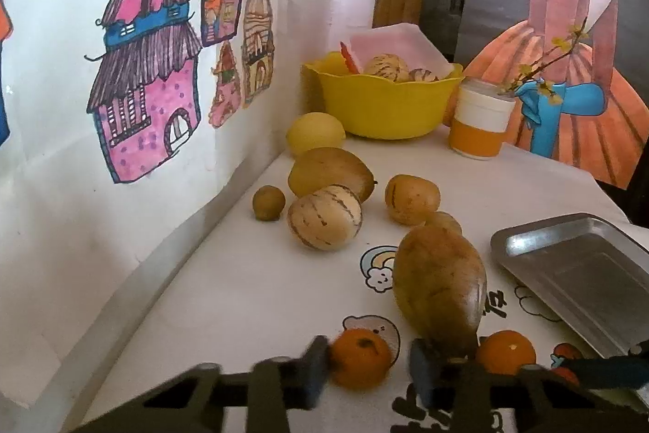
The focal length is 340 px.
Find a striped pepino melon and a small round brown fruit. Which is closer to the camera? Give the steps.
Striped pepino melon: at (326, 224), depth ~ 21.3 cm
Small round brown fruit: at (268, 203), depth ~ 25.2 cm
Compare the depths: 21.3 < 25.2
Closer: striped pepino melon
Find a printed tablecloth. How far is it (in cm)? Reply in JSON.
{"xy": [256, 294], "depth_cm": 19.7}
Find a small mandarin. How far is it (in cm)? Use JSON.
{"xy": [362, 359], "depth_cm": 14.1}
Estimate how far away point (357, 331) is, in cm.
15.0
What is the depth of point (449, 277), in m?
0.165
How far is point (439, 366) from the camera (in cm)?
10.6
